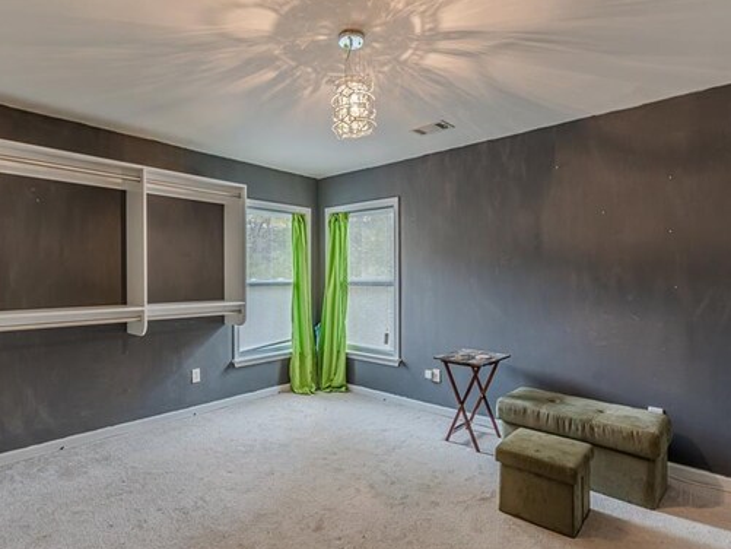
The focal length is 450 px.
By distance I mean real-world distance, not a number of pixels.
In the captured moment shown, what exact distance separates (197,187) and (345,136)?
2024mm

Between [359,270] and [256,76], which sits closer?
[256,76]

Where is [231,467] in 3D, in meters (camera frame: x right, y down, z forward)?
(-0.93, 1.34, 3.04)

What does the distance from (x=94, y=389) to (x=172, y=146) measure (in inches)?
86.1

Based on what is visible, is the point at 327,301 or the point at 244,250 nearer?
the point at 244,250

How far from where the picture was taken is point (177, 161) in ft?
13.2

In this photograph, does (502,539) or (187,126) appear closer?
(502,539)

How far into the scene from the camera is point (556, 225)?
11.9 feet

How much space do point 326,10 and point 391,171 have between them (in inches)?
107

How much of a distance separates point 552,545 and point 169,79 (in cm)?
331

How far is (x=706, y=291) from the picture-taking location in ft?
9.78

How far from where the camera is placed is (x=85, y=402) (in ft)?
11.2

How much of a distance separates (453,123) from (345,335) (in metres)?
2.55

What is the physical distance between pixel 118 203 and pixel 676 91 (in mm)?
4106

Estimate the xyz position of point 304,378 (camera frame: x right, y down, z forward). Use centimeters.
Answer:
(-69, 117, 497)

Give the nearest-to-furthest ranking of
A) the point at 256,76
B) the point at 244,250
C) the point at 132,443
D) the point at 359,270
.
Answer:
the point at 256,76 → the point at 132,443 → the point at 244,250 → the point at 359,270

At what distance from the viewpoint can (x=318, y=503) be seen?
261cm

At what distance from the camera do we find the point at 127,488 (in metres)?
2.72

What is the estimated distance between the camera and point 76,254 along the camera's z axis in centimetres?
341

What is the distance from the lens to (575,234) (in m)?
3.53

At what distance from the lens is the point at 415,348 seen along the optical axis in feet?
14.8

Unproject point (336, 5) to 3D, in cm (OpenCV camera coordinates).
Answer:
(-13, -118, 198)

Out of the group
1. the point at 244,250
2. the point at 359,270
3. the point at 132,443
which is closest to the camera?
the point at 132,443
